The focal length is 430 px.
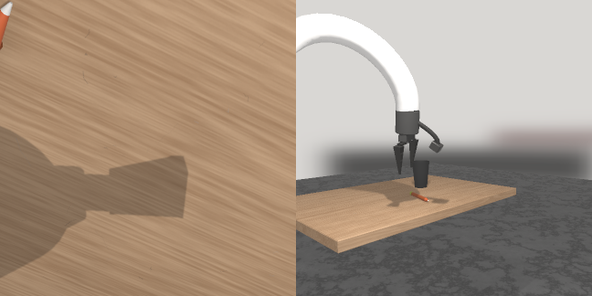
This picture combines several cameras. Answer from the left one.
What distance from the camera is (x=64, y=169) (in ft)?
0.78

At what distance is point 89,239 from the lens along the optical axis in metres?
0.27

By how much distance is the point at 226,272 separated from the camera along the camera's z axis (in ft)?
0.88

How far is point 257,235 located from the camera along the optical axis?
24.7cm

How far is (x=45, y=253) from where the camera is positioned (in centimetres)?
27.7

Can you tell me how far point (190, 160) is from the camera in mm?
224

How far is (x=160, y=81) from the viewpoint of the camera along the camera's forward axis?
0.20m

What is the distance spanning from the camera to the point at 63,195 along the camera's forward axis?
0.25 metres

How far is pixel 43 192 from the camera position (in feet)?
0.81
